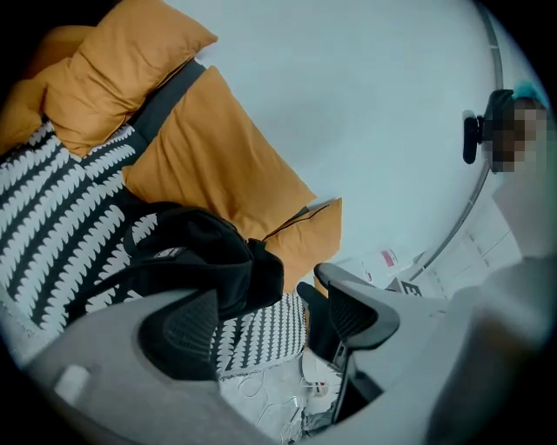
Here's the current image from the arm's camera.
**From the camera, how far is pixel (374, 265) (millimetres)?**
1054 mm

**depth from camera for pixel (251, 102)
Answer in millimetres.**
364 mm

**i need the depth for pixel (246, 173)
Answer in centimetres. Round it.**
32 cm

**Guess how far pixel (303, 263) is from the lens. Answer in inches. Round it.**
27 in

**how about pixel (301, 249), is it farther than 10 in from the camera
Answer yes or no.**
yes

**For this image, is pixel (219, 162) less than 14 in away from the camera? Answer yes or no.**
yes

